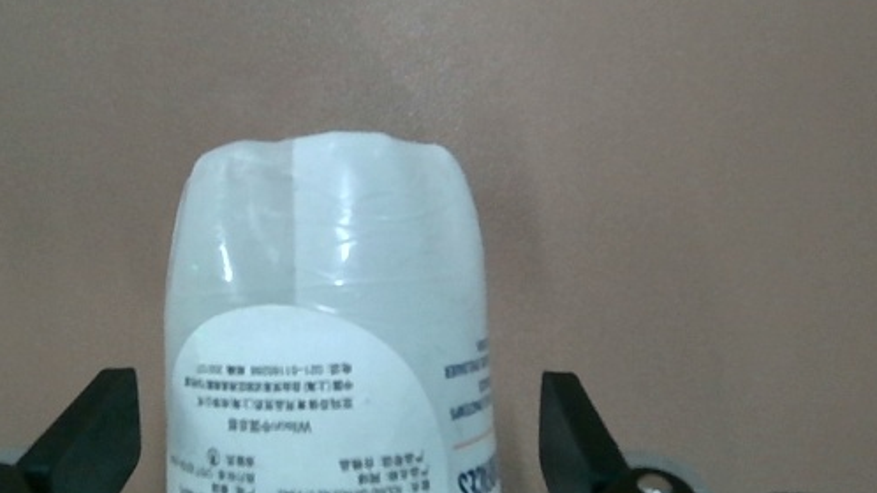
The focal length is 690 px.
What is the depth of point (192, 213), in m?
0.147
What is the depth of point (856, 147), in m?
0.211
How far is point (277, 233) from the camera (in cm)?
13.7
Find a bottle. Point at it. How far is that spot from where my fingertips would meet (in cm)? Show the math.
Where the fingertips would meet: at (339, 411), depth ≈ 16.4 cm
Bottle: at (328, 356), depth ≈ 12.9 cm
Ahead = object depth − fingertip depth = 12.9 − 16.4 = -3.5 cm
Right of the fingertips ≈ 0.0 cm
Down from the fingertips ≈ -2.4 cm
Straight-line distance = √(ahead² + right² + down²) = √((-3.5)² + 0.0² + (-2.4)²) = 4.2 cm
